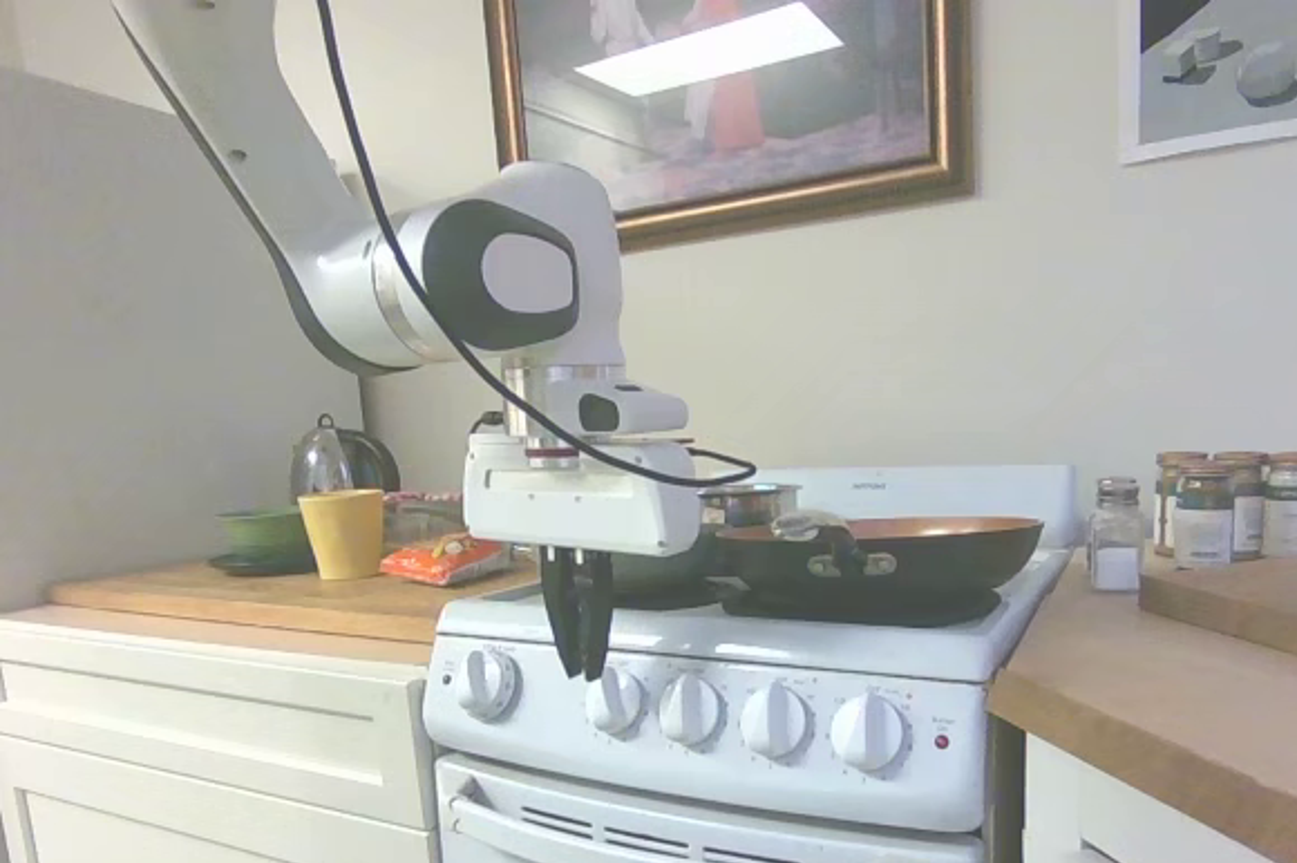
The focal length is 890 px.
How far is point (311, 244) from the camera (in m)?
0.542
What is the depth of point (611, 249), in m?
0.589
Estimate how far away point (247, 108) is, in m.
0.494
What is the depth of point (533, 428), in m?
0.584
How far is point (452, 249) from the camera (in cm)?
48.5
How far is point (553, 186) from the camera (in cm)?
55.7
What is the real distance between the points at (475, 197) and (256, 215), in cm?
13.9
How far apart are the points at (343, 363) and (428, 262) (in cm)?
13.3
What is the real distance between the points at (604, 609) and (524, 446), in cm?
13.0
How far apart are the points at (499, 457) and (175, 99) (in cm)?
27.7
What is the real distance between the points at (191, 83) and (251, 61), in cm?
3.6
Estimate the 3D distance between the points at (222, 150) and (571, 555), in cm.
31.6
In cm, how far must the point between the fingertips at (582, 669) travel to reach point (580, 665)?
1.6
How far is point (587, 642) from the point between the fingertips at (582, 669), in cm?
2.9
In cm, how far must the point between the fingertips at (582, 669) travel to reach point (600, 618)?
4.3
